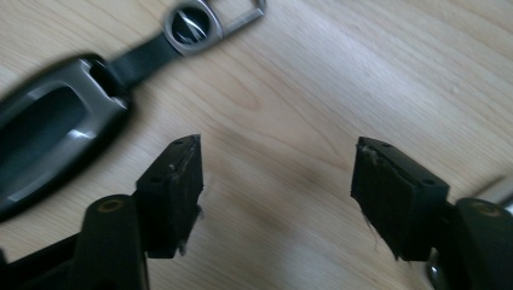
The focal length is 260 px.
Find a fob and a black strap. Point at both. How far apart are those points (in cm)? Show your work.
Fob: pixel (64, 111), depth ≈ 10.3 cm
Black strap: pixel (134, 65), depth ≈ 10.5 cm
Offset in the image plane ≈ 3.3 cm
Depth offset = 10.5 - 10.3 = 0.2 cm
Distance = √(offset in the image plane² + depth offset²) = √(3.3² + 0.2²) = 3.3 cm
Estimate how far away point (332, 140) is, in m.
0.122
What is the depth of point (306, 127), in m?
0.120
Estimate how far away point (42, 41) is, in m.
0.110
